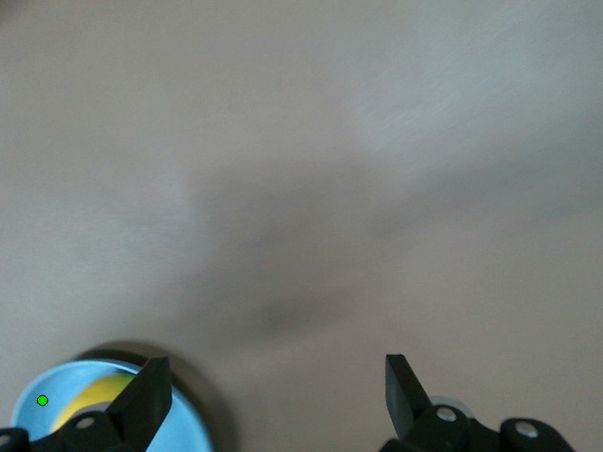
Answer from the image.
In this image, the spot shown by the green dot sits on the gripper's left.
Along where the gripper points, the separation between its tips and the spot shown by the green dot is 15.0 cm.
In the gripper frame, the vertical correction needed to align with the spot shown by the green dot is 11.4 cm down.
